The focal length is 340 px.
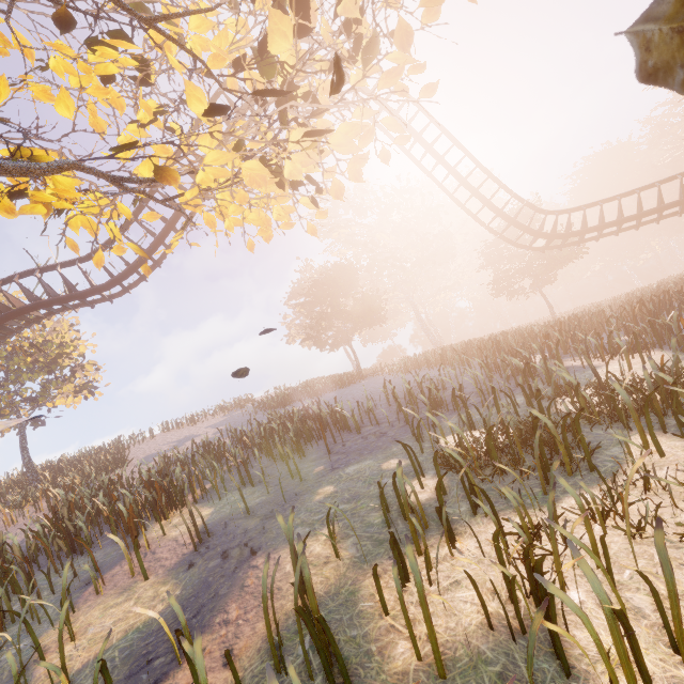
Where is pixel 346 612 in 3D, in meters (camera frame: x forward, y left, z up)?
(3.70, -0.05, -2.93)

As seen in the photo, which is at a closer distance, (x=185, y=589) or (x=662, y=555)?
(x=662, y=555)

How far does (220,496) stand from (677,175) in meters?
25.8

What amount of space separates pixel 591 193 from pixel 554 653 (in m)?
83.2

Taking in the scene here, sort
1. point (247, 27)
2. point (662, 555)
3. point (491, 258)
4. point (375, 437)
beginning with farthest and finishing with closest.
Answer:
point (491, 258), point (375, 437), point (247, 27), point (662, 555)

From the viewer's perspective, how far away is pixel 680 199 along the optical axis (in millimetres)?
17750

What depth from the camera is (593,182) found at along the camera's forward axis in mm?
65938

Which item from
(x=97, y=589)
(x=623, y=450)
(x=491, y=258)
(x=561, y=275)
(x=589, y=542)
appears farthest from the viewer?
(x=561, y=275)

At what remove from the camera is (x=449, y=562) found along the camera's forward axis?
3955 millimetres

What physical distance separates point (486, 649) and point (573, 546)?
1.29 m

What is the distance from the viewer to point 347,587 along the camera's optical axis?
4.10 meters

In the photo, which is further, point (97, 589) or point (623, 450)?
point (97, 589)

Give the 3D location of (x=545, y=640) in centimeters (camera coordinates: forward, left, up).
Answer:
(271, -162, -237)

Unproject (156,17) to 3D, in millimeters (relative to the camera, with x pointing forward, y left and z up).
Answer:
(4047, 2194, 3838)

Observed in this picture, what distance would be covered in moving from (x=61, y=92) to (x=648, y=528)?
406 inches

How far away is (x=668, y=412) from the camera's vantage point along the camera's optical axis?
225 inches

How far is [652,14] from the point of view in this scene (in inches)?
26.2

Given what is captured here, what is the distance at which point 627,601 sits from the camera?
2820 millimetres

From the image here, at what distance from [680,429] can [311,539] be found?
5633 mm

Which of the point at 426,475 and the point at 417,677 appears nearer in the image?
the point at 417,677

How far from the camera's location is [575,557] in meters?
2.27

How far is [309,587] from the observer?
3.20 m

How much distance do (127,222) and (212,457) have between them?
10.9m
